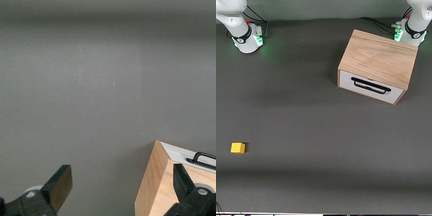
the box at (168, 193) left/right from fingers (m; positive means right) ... 0.097
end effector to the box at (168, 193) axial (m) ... 0.258
